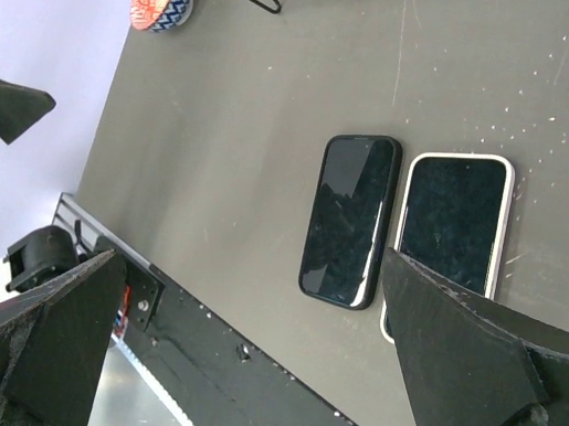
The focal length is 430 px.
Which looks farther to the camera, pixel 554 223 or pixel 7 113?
pixel 7 113

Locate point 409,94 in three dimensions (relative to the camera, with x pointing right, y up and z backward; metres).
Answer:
(0.108, 0.103, -0.376)

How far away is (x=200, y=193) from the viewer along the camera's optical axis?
1.782 ft

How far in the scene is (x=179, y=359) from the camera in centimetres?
50.7

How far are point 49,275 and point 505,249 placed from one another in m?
0.47

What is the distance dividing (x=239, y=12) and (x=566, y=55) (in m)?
0.39

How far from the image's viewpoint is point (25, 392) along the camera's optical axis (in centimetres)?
8.5

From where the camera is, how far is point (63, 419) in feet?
0.33

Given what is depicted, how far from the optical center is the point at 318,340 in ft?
1.29

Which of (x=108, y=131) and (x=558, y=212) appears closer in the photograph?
(x=558, y=212)

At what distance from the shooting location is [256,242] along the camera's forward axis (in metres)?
0.47

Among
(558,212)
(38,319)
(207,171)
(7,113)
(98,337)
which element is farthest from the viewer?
(207,171)

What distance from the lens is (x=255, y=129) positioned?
49.6 centimetres

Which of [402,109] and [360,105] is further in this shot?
[360,105]

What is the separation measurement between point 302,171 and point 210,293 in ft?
0.59

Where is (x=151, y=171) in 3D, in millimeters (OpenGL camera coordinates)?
(-195, 61, -627)

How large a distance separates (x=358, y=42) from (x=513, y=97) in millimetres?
161

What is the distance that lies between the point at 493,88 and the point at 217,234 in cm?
32.1

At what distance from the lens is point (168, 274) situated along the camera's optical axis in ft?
1.83

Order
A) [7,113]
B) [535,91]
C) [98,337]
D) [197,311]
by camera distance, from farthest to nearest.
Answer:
[197,311], [7,113], [535,91], [98,337]

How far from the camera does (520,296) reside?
0.977ft

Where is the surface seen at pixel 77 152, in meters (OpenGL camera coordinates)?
(-0.399, 0.116, -0.810)

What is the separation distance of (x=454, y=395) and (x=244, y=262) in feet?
1.25
